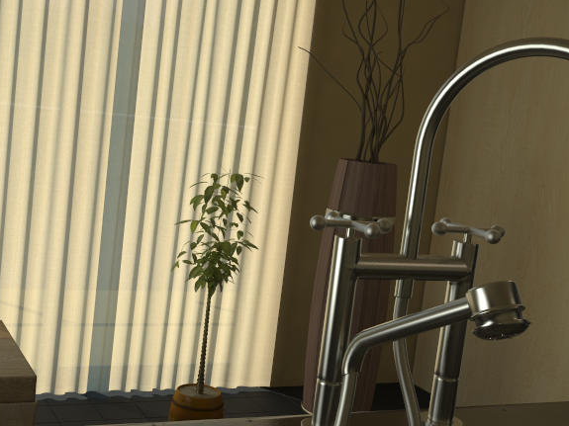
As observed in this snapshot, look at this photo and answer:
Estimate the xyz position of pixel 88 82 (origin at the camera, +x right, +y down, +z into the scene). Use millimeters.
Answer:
(-664, -443, 2938)

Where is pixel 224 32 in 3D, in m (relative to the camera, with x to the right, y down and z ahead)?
(-0.22, -0.65, 3.14)

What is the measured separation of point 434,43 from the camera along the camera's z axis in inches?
142

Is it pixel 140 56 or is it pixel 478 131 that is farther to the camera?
pixel 478 131

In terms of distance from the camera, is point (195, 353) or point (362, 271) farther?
point (195, 353)

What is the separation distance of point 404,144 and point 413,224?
2.66 m

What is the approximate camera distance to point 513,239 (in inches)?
131

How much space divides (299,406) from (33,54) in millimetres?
1613

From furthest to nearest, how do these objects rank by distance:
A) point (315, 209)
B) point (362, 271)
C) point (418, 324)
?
point (315, 209) > point (362, 271) > point (418, 324)

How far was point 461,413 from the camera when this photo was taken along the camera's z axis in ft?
3.72

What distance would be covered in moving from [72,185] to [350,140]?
3.74 ft

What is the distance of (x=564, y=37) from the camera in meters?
3.17

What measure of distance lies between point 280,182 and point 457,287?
232 cm

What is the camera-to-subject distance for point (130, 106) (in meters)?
3.02

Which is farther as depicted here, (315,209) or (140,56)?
(315,209)

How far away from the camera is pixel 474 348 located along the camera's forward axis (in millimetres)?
3493

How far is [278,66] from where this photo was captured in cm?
326

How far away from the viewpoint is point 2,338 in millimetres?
2362

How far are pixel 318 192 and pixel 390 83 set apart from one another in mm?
784

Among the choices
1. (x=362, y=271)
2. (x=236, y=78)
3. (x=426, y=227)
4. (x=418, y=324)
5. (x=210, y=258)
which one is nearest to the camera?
(x=418, y=324)

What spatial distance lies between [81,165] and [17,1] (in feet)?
1.90

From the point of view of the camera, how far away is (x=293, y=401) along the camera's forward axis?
3.38 metres

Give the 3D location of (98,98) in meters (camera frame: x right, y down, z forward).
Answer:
(-0.64, -0.40, 2.99)
